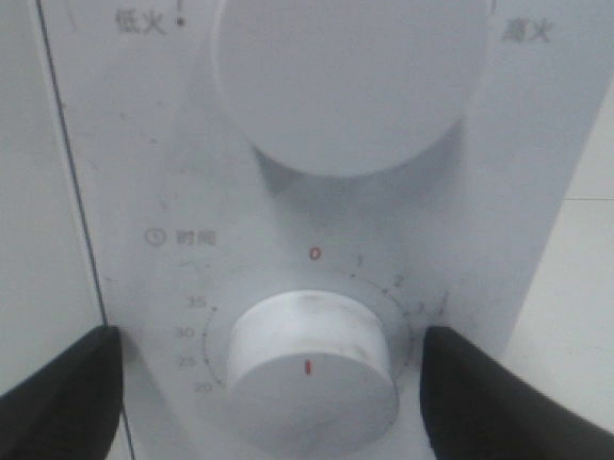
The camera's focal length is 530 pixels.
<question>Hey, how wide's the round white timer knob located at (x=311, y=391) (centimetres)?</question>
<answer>3.4</answer>
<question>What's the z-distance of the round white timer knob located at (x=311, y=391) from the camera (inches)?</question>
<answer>4.3</answer>
